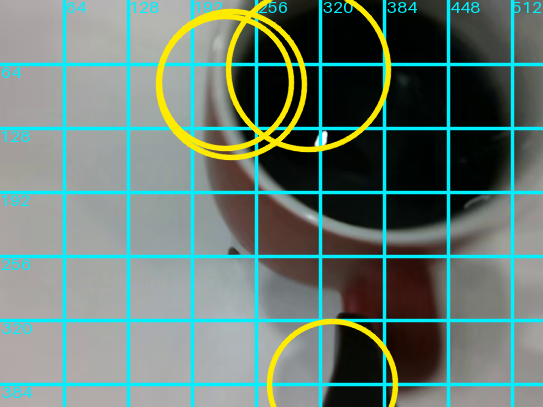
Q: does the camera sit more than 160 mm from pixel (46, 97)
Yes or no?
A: Yes
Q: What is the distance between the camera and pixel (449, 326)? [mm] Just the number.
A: 216
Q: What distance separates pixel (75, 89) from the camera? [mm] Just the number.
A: 224
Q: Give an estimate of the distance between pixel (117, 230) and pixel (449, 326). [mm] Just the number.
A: 144
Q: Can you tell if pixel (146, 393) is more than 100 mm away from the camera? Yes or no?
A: Yes
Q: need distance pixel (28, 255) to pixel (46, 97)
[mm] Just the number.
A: 68
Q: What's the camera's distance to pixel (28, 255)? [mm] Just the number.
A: 212
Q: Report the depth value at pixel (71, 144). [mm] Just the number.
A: 219
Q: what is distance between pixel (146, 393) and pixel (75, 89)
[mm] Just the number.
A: 131
